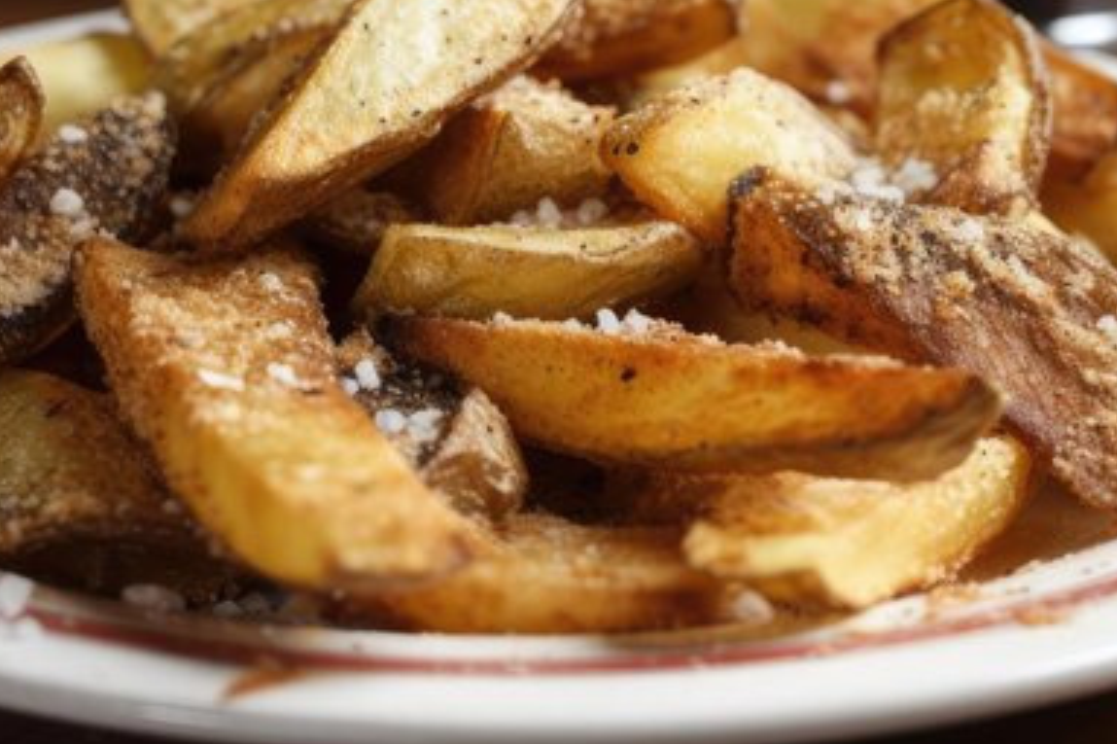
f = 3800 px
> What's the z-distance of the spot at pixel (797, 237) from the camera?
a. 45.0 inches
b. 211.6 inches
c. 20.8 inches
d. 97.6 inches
c. 20.8 inches
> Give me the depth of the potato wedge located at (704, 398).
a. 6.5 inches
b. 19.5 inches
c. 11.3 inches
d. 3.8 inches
b. 19.5 inches
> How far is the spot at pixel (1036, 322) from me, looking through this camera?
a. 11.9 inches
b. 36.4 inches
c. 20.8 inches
c. 20.8 inches
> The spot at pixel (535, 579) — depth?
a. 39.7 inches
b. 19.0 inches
b. 19.0 inches
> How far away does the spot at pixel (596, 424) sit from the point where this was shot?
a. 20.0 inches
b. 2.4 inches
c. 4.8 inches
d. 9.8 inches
a. 20.0 inches
